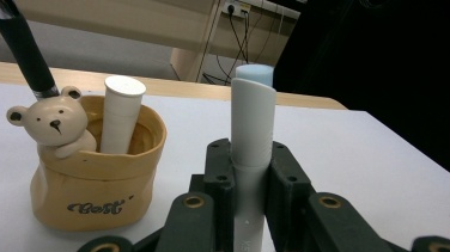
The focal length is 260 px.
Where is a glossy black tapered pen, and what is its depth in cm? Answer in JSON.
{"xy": [10, 20], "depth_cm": 10.6}
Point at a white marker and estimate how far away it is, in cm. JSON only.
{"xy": [126, 90], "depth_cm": 17.1}
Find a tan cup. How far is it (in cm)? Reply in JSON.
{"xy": [92, 188], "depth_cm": 15.7}
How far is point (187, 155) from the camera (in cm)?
29.3
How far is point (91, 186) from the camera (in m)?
0.156
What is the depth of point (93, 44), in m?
2.008
